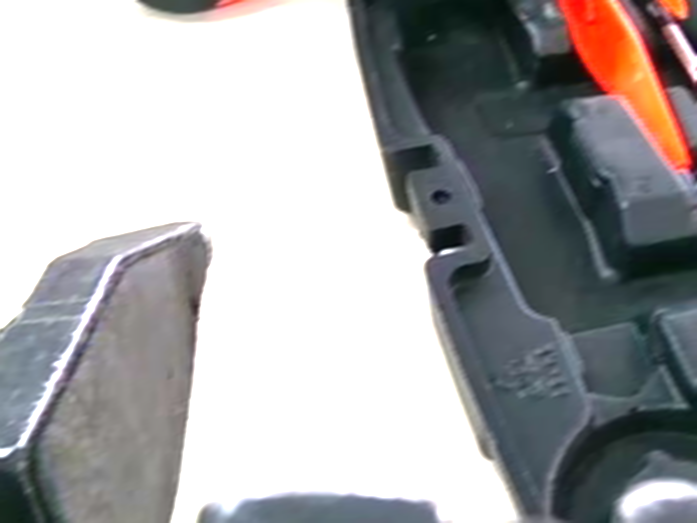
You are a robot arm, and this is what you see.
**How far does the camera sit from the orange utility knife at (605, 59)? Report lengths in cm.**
23.6 cm

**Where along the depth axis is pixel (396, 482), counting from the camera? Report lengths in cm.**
17.8 cm

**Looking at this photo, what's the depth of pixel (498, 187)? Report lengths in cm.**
22.0 cm

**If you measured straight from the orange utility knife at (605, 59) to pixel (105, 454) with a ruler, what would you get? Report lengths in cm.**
19.8 cm

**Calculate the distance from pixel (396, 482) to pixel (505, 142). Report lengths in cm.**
9.4 cm

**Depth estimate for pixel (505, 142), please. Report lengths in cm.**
23.0 cm

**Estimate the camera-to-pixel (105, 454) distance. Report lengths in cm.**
7.2 cm

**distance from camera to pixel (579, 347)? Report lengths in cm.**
18.3 cm

